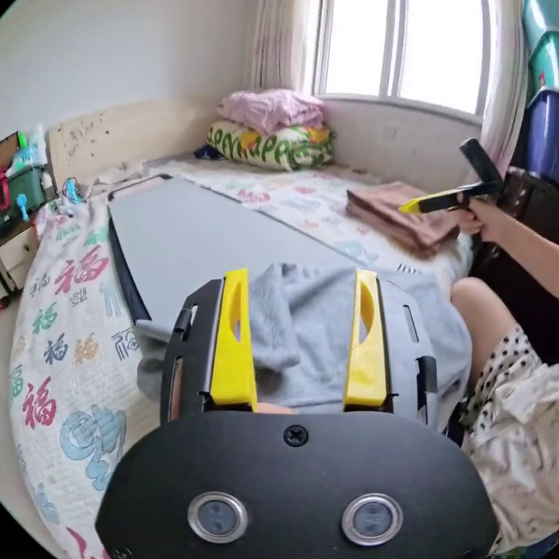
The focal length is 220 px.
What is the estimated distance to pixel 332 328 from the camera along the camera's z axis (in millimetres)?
357

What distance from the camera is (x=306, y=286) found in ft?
1.340

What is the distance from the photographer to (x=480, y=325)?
367 millimetres

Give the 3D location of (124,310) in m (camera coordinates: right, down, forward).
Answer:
(-0.327, 0.068, 0.395)

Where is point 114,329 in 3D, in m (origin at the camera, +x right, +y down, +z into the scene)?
(-0.326, 0.102, 0.356)

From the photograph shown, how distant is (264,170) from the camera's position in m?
1.301

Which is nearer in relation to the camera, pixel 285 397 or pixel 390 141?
pixel 285 397

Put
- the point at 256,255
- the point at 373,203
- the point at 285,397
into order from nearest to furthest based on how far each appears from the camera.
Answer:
the point at 285,397
the point at 256,255
the point at 373,203

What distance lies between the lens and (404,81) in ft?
3.199

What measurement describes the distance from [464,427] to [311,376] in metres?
0.436

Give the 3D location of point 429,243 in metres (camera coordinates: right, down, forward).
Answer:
(0.439, -0.101, 0.535)

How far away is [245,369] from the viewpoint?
0.235 feet

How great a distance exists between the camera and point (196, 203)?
31.24 inches

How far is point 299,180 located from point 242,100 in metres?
0.803

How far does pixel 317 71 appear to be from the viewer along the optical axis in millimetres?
1326

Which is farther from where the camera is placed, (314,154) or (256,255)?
(314,154)

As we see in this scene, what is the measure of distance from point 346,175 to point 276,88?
1078 mm

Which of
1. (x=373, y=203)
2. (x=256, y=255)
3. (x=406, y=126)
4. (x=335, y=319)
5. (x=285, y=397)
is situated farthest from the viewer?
(x=406, y=126)

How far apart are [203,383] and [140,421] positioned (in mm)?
286

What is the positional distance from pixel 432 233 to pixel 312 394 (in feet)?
1.970

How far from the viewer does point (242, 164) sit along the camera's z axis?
1454mm

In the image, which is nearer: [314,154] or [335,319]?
[335,319]

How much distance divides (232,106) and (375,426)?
1.827 metres
